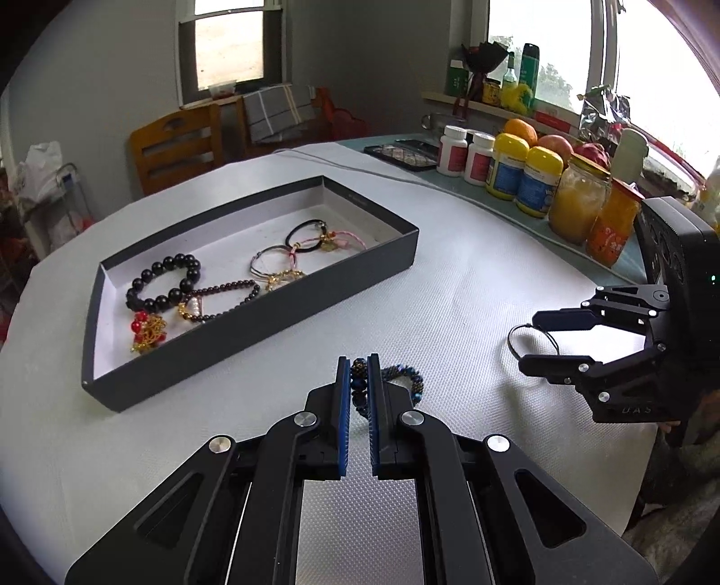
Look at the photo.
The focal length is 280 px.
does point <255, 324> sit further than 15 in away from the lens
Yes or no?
No.
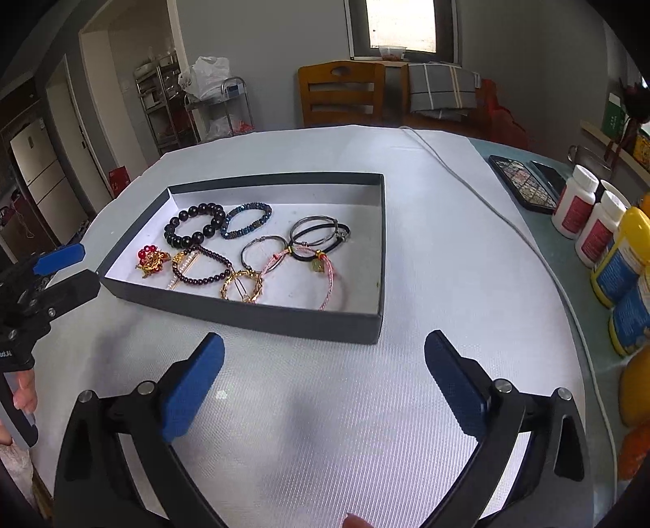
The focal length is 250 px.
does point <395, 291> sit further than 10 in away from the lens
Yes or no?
No.
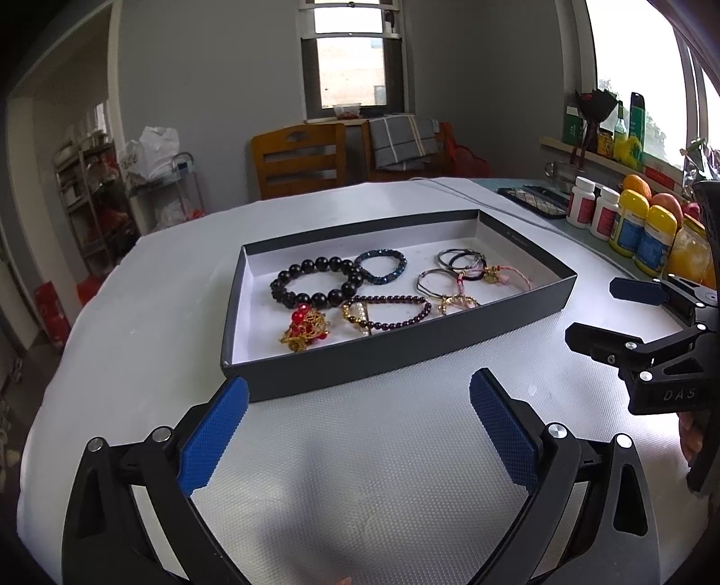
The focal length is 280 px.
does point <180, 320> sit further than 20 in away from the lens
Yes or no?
No.
